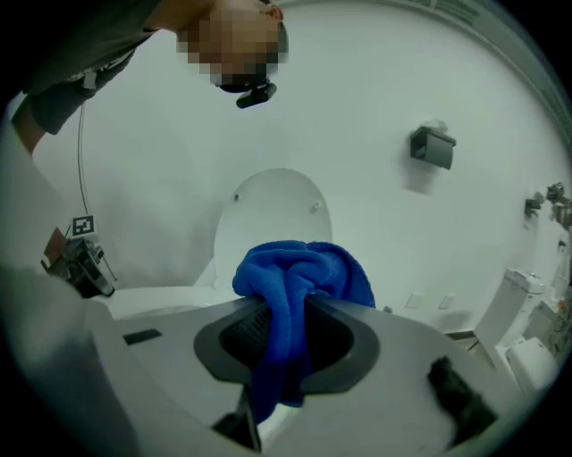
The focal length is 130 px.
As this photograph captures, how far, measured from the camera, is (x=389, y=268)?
514 millimetres

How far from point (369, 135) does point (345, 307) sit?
656 millimetres

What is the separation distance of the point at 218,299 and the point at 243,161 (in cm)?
64.8

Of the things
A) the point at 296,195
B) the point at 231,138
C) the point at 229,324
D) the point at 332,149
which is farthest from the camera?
the point at 231,138

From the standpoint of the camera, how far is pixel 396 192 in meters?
0.460

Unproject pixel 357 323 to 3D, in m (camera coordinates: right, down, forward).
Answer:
(0.034, 0.047, 0.053)

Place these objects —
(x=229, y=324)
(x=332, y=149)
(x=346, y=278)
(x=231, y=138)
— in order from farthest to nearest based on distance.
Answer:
(x=231, y=138)
(x=332, y=149)
(x=346, y=278)
(x=229, y=324)

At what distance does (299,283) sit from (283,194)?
29.1 centimetres

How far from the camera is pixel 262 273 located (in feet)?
0.316

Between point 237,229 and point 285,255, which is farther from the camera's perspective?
point 237,229

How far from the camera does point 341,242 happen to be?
563mm

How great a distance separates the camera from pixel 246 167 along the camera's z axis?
0.659 metres

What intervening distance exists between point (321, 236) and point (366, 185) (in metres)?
0.369

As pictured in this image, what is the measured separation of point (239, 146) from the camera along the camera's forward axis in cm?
64.6

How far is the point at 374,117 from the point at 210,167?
0.911m

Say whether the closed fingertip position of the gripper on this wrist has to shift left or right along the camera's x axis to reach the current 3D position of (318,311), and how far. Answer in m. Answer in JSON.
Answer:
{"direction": "right", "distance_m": 0.026}

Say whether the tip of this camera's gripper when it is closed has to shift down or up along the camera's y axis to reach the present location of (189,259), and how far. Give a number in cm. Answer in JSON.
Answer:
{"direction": "down", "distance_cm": 14.2}

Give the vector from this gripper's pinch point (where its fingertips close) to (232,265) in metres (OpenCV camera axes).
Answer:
(-0.170, 0.070, 0.304)

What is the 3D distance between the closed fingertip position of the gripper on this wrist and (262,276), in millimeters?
24

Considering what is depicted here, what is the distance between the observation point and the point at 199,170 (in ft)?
2.181

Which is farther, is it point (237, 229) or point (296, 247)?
point (237, 229)

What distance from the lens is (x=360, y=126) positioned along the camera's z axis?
453 millimetres

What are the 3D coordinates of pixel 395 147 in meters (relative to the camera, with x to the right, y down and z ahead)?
(0.450, -0.334, 0.424)

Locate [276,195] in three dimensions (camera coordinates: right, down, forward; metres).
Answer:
(-0.030, -0.090, 0.362)

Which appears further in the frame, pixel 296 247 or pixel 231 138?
pixel 231 138

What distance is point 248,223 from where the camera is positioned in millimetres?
399

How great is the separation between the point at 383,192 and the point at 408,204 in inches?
4.95
